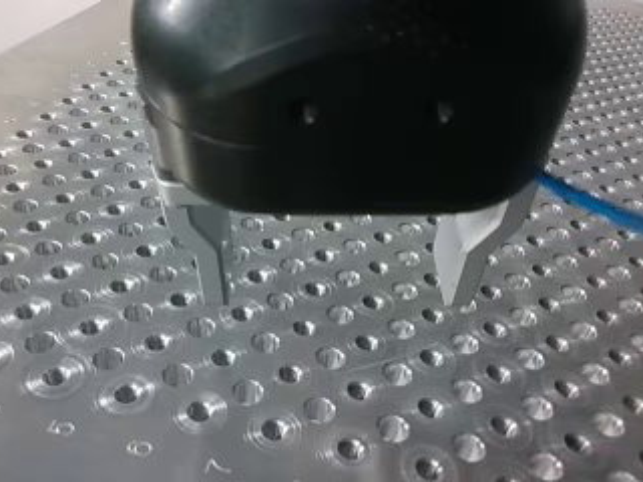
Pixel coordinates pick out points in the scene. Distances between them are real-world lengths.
Point (x=23, y=250) from point (x=420, y=426), distance?
Answer: About 13.8 centimeters
I want to know how far point (x=147, y=237) is from the camera.
Answer: About 21.4 centimeters
Distance of point (x=236, y=408) relative to point (x=398, y=278)?
Answer: About 8.2 centimeters
I need the depth offset of point (x=23, y=250) relative to point (x=236, y=408), please.
Answer: About 4.0 centimeters
the depth at point (x=47, y=332)?
Answer: About 17.1 centimeters
How far away from the viewer does point (x=211, y=424) sit?
Answer: About 15.4 centimeters
Say the depth of point (x=420, y=426).
Answer: About 16.4 centimeters
10 centimeters — is point (x=398, y=278) closer than that to the camera?
Answer: No
